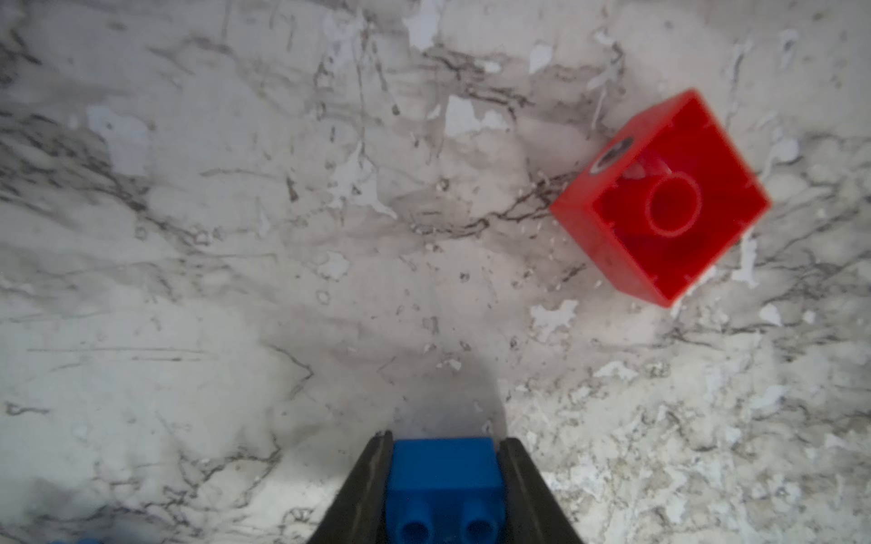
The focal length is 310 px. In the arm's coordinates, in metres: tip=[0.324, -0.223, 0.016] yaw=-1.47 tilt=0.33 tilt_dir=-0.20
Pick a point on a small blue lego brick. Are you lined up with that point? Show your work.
Small blue lego brick: pixel (443, 476)
Going straight down, the gripper lands at: (439, 450)
Error right in the image ≈ -0.001 m
Error up in the image ≈ 0.003 m
Image right, in the arm's axes = (cos(yaw), sin(yaw)) = (cos(-1.47), sin(-1.47)) = (0.101, -0.995)
Image up, in the arm's axes = (-sin(yaw), cos(yaw)) = (0.995, 0.101)
Move = error right × image right + error up × image up = -0.001 × (0.101, -0.995) + 0.003 × (0.995, 0.101) = (0.003, 0.001) m
Target = tip + move = (0.324, -0.223) + (0.003, 0.001) = (0.327, -0.222) m
Length of the move = √(0.003² + 0.001²) = 0.003 m
Lined up (within 0.02 m)? 0.003 < 0.02, so yes
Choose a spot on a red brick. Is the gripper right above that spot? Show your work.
Red brick: pixel (660, 198)
Going straight down, the gripper lands at: (439, 450)
Error right in the image ≈ 0.051 m
Error up in the image ≈ 0.070 m
Image right, in the arm's axes = (cos(yaw), sin(yaw)) = (cos(-1.47), sin(-1.47)) = (0.101, -0.995)
Image up, in the arm's axes = (-sin(yaw), cos(yaw)) = (0.995, 0.101)
Move = error right × image right + error up × image up = 0.051 × (0.101, -0.995) + 0.070 × (0.995, 0.101) = (0.075, -0.044) m
Target = tip + move = (0.324, -0.223) + (0.075, -0.044) = (0.399, -0.267) m
Length of the move = √(0.075² + (-0.044)²) = 0.087 m
Lined up (within 0.02 m)? 0.087 ≥ 0.02, so no
